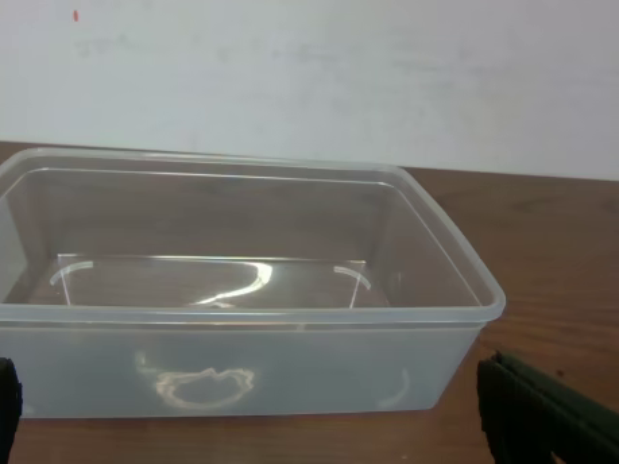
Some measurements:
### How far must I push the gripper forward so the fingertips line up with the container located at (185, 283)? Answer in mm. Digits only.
245

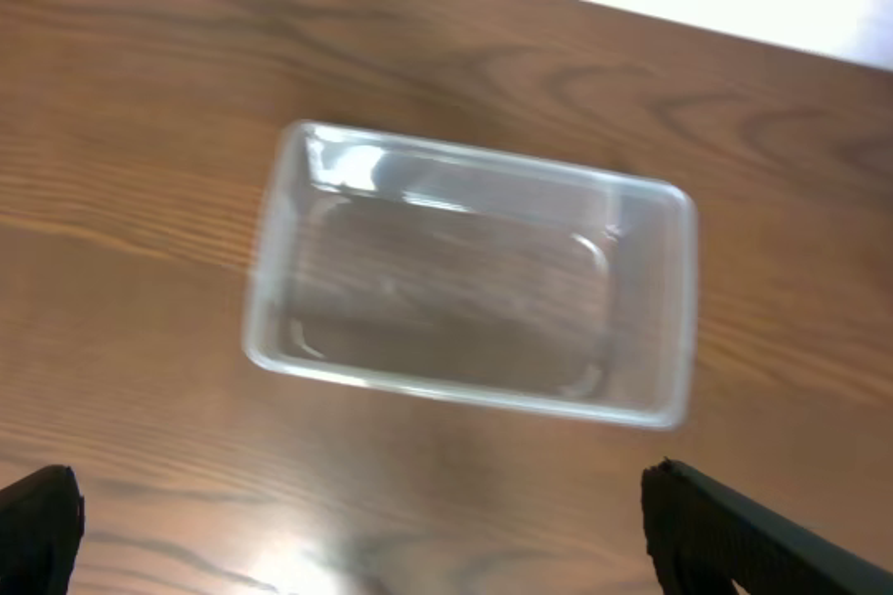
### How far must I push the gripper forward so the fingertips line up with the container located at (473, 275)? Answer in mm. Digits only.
384

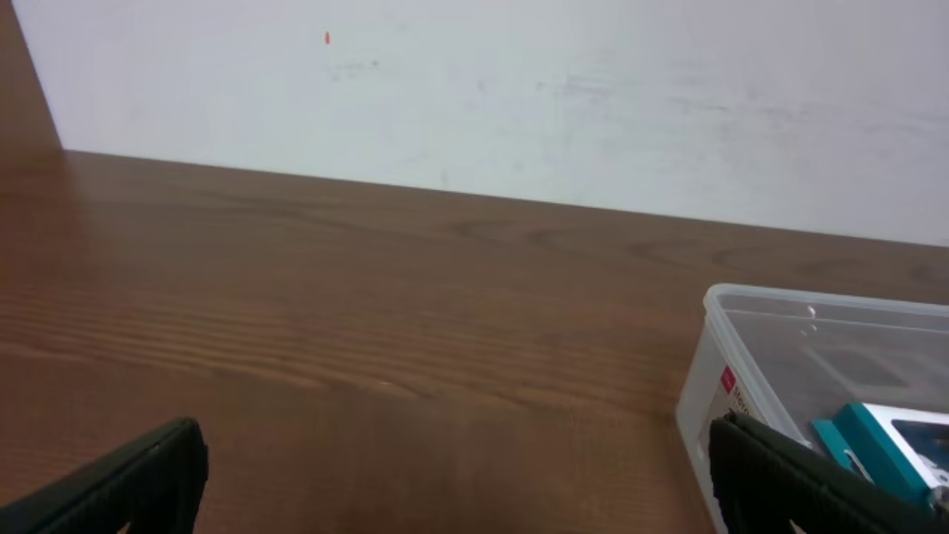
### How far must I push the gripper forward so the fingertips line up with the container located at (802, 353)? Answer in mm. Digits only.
187

